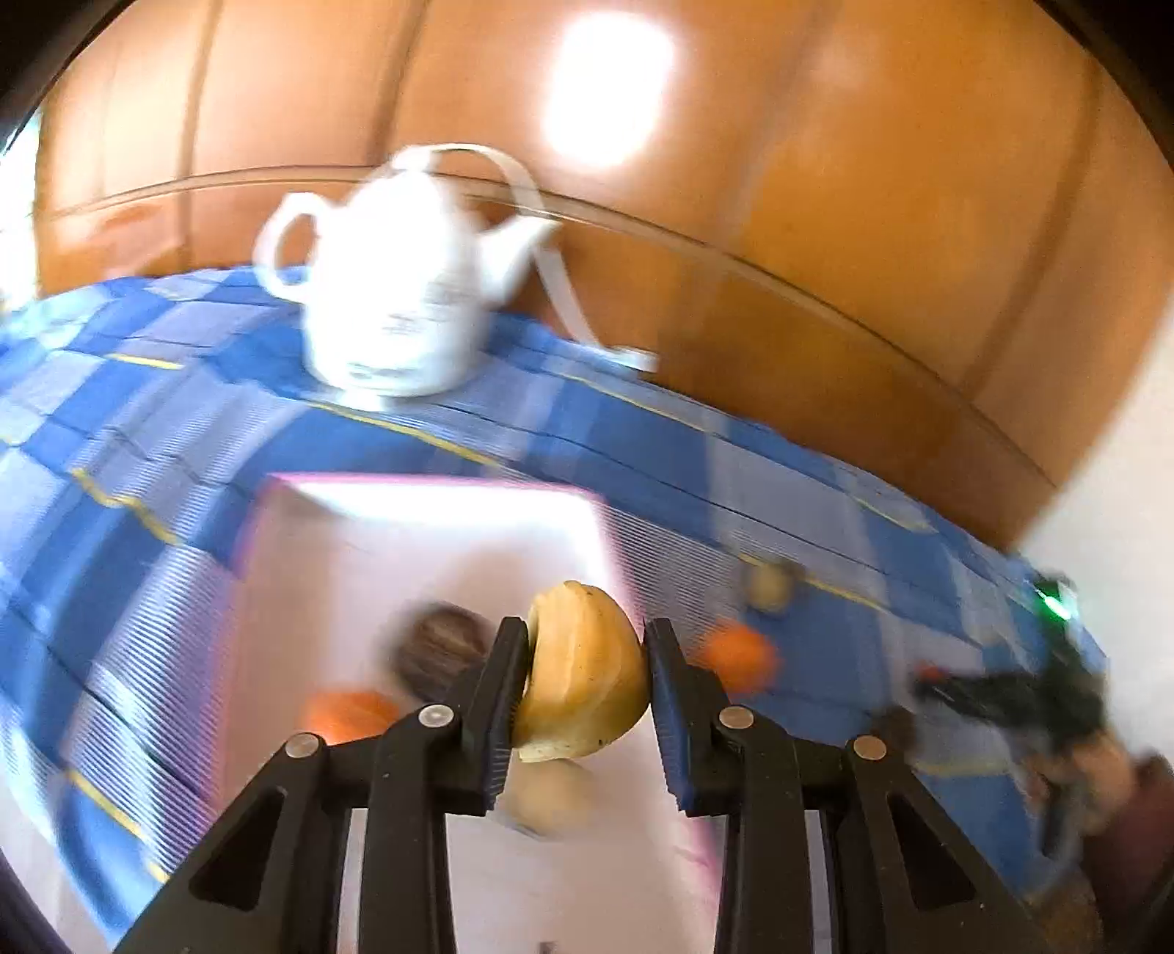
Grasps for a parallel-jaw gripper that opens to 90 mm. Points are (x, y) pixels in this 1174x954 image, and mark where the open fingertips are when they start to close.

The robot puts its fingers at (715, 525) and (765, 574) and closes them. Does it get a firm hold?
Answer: No

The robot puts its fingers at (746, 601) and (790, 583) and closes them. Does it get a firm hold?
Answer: Yes

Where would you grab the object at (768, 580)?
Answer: [[740, 567], [790, 620]]

